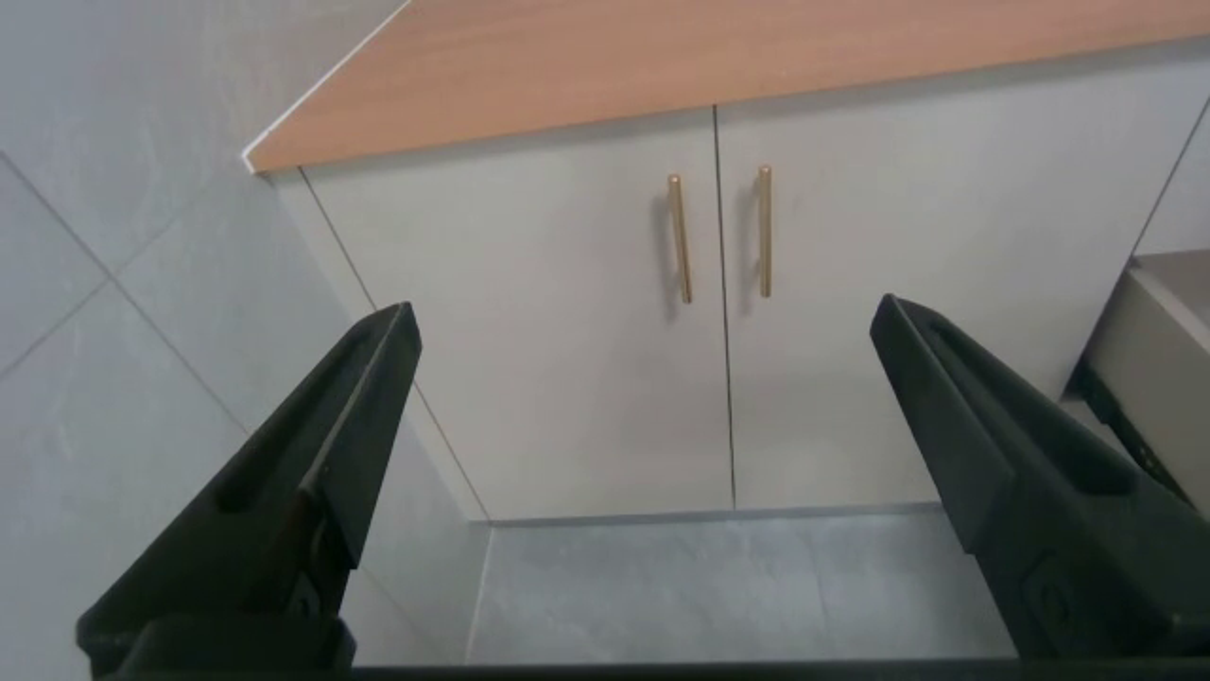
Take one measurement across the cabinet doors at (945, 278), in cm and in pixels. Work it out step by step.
Physical size ≈ 41.0 cm
Endpoints: (727, 288), (1122, 270)
Apparent size = √((1122 - 727)² + (288 - 270)²) = 395 px
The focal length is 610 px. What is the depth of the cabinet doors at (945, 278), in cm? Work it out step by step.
Depth = focal length · physical size / apparent size = 610 · 41.0 / 395 = 63.3 cm
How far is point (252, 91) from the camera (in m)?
0.58
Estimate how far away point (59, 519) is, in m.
0.39
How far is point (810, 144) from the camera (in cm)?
54.2
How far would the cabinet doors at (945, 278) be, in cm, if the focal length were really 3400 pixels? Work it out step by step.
Depth = focal length · physical size / apparent size = 3400 · 41.0 / 395 = 352.9 cm
